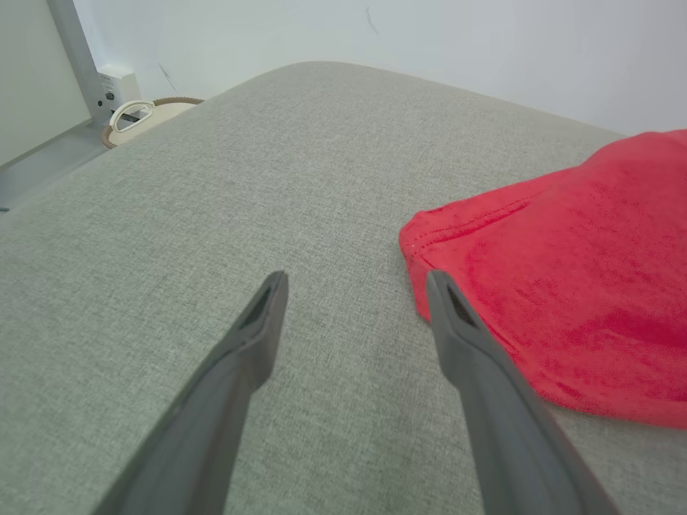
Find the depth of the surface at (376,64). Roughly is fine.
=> ~54 centimetres.
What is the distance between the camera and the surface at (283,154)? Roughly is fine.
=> ~23 centimetres.
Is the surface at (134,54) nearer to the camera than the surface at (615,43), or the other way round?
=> The surface at (615,43).
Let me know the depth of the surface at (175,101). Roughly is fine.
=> ~68 centimetres.
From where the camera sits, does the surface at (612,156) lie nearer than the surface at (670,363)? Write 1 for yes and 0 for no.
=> 0
